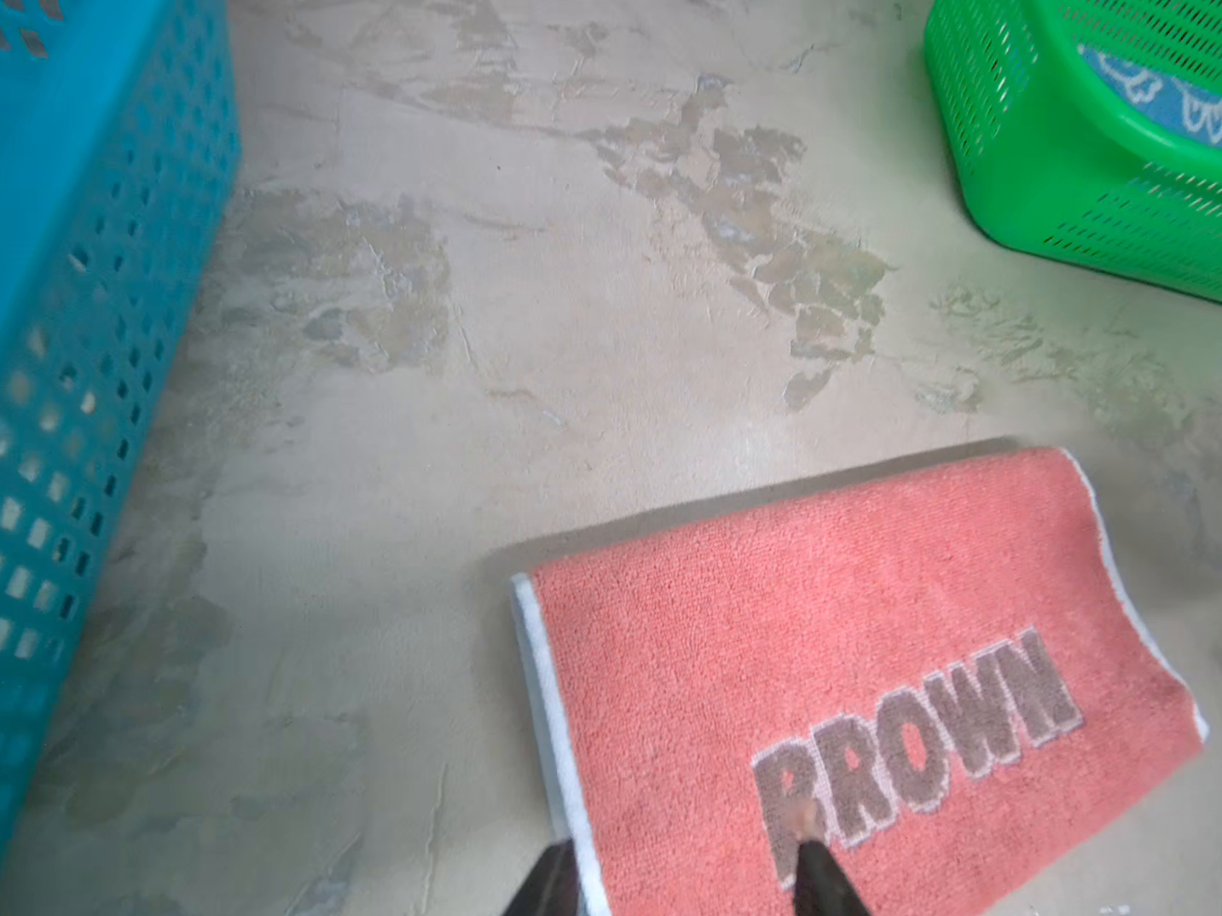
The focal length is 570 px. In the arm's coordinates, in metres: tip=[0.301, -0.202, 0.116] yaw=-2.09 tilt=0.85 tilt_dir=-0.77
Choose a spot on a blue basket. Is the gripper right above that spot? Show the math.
Blue basket: at (86, 87)
Where the gripper would land: (599, 768)
Offset right in the image: about -0.118 m
Offset up in the image: about 0.122 m
Image right, in the arm's axes = (cos(yaw), sin(yaw)) = (cos(-2.09), sin(-2.09)) = (-0.496, -0.868)
Image up, in the arm's axes = (-sin(yaw), cos(yaw)) = (0.868, -0.496)
Move = offset right * image right + offset up * image up = -0.118 * (-0.496, -0.868) + 0.122 * (0.868, -0.496) = (0.164, 0.042) m
Target = tip + move = (0.301, -0.202) + (0.164, 0.042) = (0.465, -0.160) m
Length of the move = sqrt(0.164^2 + 0.042^2) = 0.169 m
Lined up (within 0.02 m)? 0.169 >= 0.02, so no
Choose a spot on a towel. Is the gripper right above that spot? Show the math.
Towel: at (883, 648)
Where the gripper would land: (599, 768)
Offset right in the image: about 0.110 m
Offset up in the image: about 0.036 m
Image right, in the arm's axes = (cos(yaw), sin(yaw)) = (cos(-2.09), sin(-2.09)) = (-0.496, -0.868)
Image up, in the arm's axes = (-sin(yaw), cos(yaw)) = (0.868, -0.496)
Move = offset right * image right + offset up * image up = 0.110 * (-0.496, -0.868) + 0.036 * (0.868, -0.496) = (-0.023, -0.113) m
Target = tip + move = (0.301, -0.202) + (-0.023, -0.113) = (0.278, -0.315) m
Length of the move = sqrt((-0.023)^2 + (-0.113)^2) = 0.115 m
Lined up (within 0.02 m)? 0.115 >= 0.02, so no
